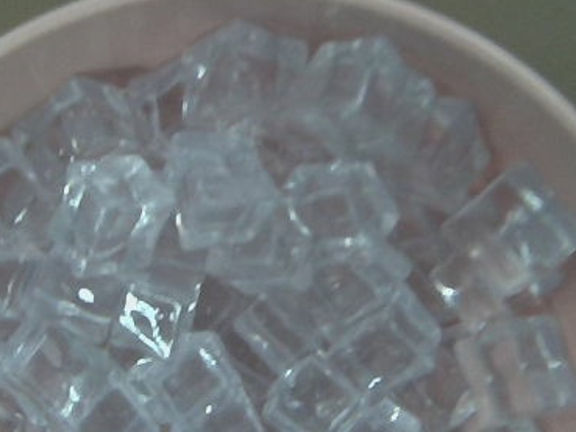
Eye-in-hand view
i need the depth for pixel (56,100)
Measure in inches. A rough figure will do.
8 in
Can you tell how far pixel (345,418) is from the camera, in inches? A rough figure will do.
9 in
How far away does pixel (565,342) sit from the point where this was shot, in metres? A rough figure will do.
0.22 m
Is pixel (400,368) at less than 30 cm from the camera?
Yep
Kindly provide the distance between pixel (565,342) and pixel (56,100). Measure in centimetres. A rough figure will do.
17 cm
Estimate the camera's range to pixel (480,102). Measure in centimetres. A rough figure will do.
23 cm
